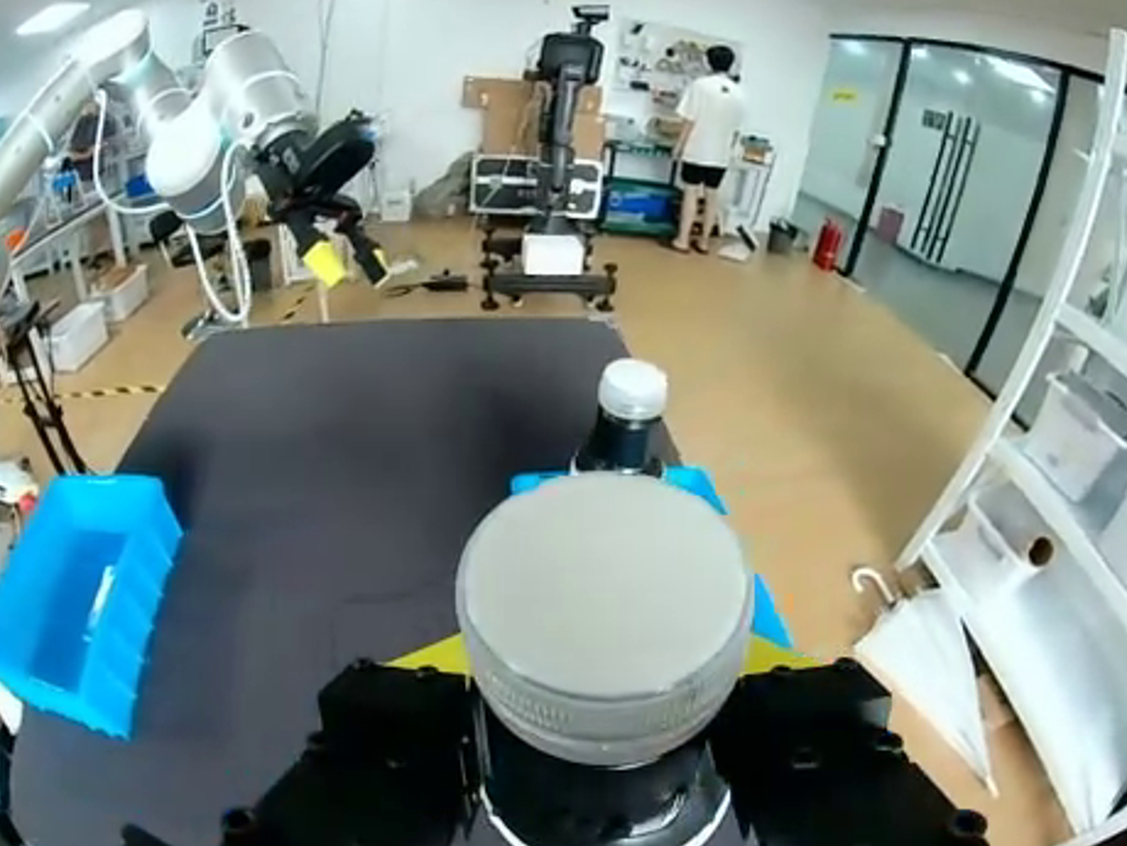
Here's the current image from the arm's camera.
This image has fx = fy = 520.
[INFO] width across the cap located at x=633, y=393 (cm): 4.0
[INFO] measured depth of the cap located at x=633, y=393 (cm): 30.0
